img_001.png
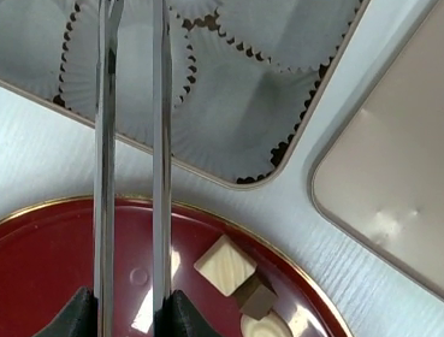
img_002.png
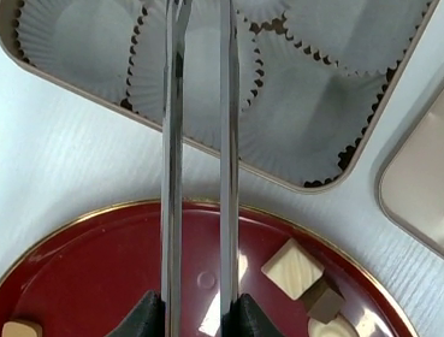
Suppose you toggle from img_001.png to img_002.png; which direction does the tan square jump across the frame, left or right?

right

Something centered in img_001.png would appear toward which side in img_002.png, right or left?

right

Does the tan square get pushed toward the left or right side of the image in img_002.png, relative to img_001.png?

right

